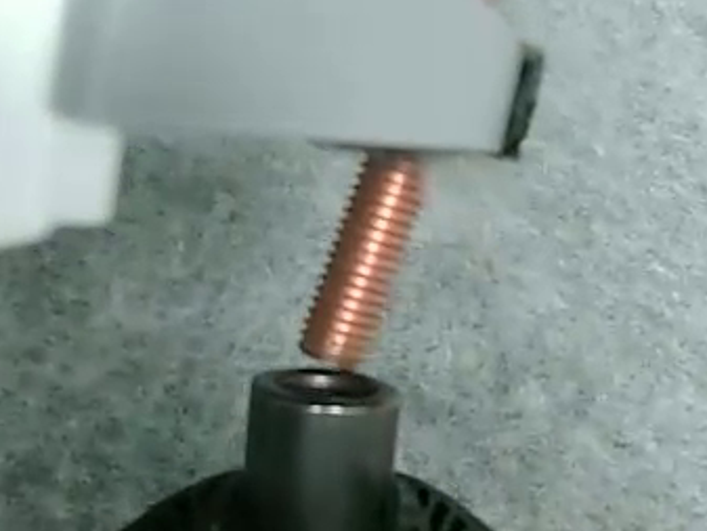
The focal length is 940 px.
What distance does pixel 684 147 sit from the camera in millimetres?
341

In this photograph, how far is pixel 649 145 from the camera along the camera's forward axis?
0.335 m

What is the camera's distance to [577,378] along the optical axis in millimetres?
251

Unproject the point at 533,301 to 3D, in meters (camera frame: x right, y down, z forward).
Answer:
(0.051, 0.010, 0.265)

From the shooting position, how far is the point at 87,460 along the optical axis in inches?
7.80

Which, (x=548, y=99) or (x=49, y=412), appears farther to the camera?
(x=548, y=99)

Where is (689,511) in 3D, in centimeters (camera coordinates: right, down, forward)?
(8.4, 6.1, 23.3)

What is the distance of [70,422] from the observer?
0.203m

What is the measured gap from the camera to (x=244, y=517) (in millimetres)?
115

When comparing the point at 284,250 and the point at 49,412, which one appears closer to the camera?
the point at 49,412

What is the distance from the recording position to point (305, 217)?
0.262 meters

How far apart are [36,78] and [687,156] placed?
12.36 inches

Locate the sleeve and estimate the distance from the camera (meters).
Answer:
(315, 508), 0.110 meters

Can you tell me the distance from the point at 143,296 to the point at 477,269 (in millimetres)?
94

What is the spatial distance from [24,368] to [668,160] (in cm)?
22.8

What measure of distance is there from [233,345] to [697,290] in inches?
5.85

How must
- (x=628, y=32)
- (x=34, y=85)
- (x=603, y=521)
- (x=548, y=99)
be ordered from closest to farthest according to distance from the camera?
(x=34, y=85)
(x=603, y=521)
(x=548, y=99)
(x=628, y=32)

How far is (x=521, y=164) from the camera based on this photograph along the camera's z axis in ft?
1.003
